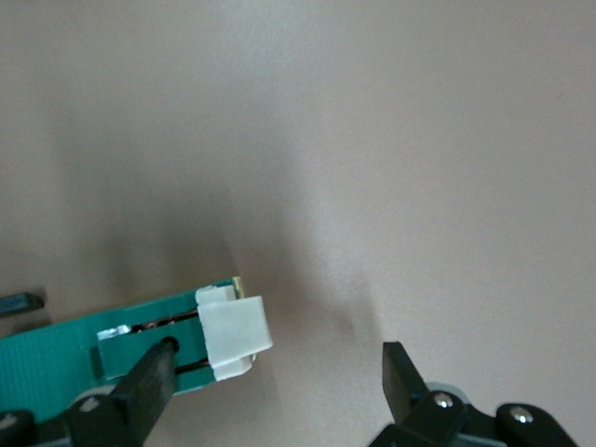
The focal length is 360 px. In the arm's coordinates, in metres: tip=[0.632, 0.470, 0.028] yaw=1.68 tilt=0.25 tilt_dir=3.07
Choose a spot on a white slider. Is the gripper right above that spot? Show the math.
White slider: at (233, 333)
Where the gripper would land: (277, 341)
Gap right in the image ≈ -0.017 m
Gap up in the image ≈ 0.013 m
Image right, in the arm's axes = (cos(yaw), sin(yaw)) = (cos(1.68), sin(1.68)) = (-0.109, 0.994)
Image up, in the arm's axes = (-sin(yaw), cos(yaw)) = (-0.994, -0.109)
Move = gap right × image right + gap up × image up = -0.017 × (-0.109, 0.994) + 0.013 × (-0.994, -0.109) = (-0.011, -0.018) m
Goal = tip + move = (0.632, 0.470) + (-0.011, -0.018) = (0.621, 0.452) m
Distance to move = √((-0.011)² + (-0.018)²) = 0.021 m
Lined up (within 0.02 m)? 0.021 ≥ 0.02, so no
